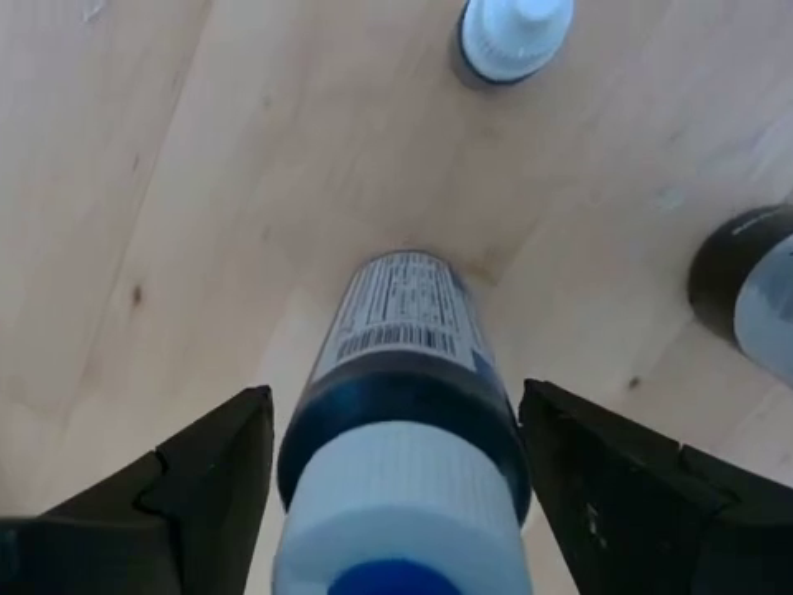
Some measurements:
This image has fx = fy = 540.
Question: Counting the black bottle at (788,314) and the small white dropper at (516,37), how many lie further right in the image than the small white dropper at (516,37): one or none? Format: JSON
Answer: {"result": "one"}

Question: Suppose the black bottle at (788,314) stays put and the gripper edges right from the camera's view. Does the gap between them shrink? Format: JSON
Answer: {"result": "yes"}

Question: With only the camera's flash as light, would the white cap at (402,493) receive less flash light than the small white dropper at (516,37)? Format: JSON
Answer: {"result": "no"}

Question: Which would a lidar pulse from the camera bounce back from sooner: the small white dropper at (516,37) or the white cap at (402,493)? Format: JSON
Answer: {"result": "the white cap"}

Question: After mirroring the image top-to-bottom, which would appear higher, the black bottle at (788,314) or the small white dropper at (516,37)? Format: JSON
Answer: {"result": "the black bottle"}

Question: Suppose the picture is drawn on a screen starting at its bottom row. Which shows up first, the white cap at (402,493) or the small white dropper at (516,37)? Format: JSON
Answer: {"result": "the white cap"}

